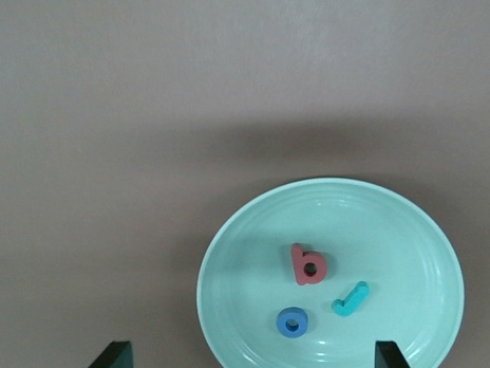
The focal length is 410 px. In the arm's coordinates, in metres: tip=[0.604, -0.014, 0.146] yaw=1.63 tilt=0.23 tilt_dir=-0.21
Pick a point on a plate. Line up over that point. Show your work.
Plate: at (375, 238)
Spot straight below the gripper: (279, 217)
Error right in the picture: about 0.071 m
Error up in the picture: about -0.017 m
Picture right, in the arm's axes = (cos(yaw), sin(yaw)) = (cos(1.63), sin(1.63)) = (-0.059, 0.998)
Picture up, in the arm's axes = (-sin(yaw), cos(yaw)) = (-0.998, -0.059)
Move = error right * picture right + error up * picture up = 0.071 * (-0.059, 0.998) + (-0.017) * (-0.998, -0.059) = (0.013, 0.072) m
Target = tip + move = (0.604, -0.014) + (0.013, 0.072) = (0.617, 0.058) m
Length of the move = sqrt(0.013^2 + 0.072^2) = 0.073 m
Already lined up (within 0.02 m)? 0.073 >= 0.02, so no
